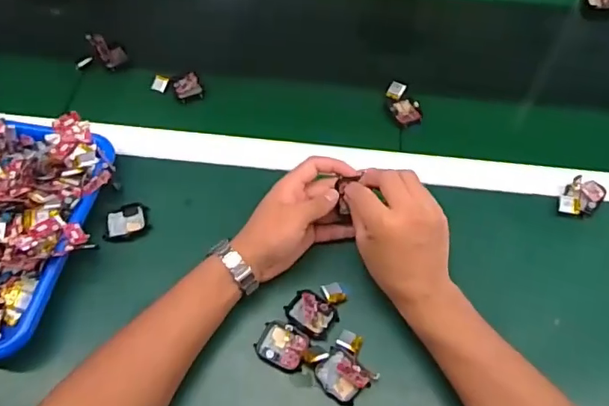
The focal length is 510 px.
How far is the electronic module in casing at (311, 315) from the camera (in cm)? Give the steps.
Edge pixels: (337, 284), (302, 332)
Real size ≈ 5.9 cm
Apparent size = sqrt((337 - 302)^2 + (332 - 284)^2) = 59 px
Distance from the camera = focal length * real size / apparent size = 510 * 5.9 / 59 = 51.0 cm
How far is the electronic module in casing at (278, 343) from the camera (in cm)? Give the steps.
Edge pixels: (261, 334), (303, 357)
Real size ≈ 4.5 cm
Apparent size = sqrt((303 - 261)^2 + (357 - 334)^2) = 48 px
Distance from the camera = focal length * real size / apparent size = 510 * 4.5 / 48 = 47.8 cm
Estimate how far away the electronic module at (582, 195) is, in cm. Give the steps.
Edge pixels: (559, 195), (606, 195)
Real size ≈ 5.1 cm
Apparent size = 606 - 559 = 47 px
Distance from the camera = focal length * real size / apparent size = 510 * 5.1 / 47 = 55.3 cm
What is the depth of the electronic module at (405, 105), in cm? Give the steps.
Edge pixels: (393, 81), (416, 124)
Real size ≈ 6.1 cm
Apparent size = sqrt((416 - 393)^2 + (124 - 81)^2) = 49 px
Distance from the camera = focal length * real size / apparent size = 510 * 6.1 / 49 = 63.5 cm
